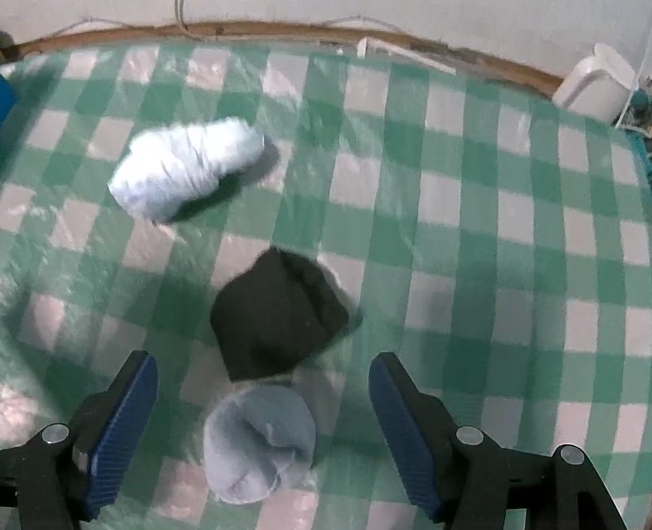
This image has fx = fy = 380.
Out of point (180, 20) and point (207, 191), which is closer in?
Point (207, 191)
Checking: how far is point (398, 100) from my camera right now?
10.0 in
What's the camera depth reading for point (31, 234)?
8.1 in
How far is point (99, 302) from point (207, 191)?
3.8 in
Range to point (76, 113)?
9.1 in
Measure the straight-line distance from point (31, 234) to point (76, 113).
4.0 in
